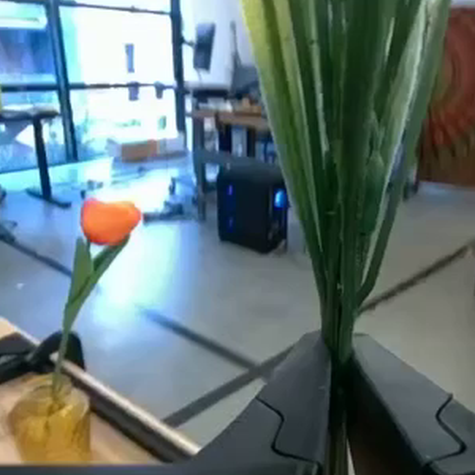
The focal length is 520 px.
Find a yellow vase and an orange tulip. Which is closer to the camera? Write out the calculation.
Yellow vase: at (48, 418), depth ≈ 48.0 cm
Orange tulip: at (111, 219), depth ≈ 37.8 cm
Depths: 37.8 < 48.0
Answer: orange tulip
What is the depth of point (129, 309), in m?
2.641
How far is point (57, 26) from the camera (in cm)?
434.2
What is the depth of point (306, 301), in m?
2.807
